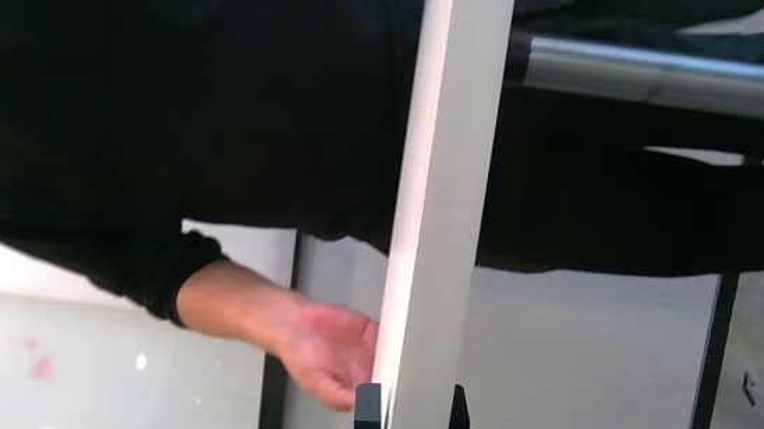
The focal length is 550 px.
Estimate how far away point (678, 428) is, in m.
1.30
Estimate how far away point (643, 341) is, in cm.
126.9
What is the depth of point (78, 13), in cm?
48.2
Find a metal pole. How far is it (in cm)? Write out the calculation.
Position in the image: (598, 70)
Endpoints: (666, 104), (673, 53)
Size in the image = sqrt((673 - 666)^2 + (104 - 53)^2) = 51 px
Physical size: about 2.8 cm
Depth = focal length * physical size / size in the image = 550 * 2.8 / 51 = 30.2 cm
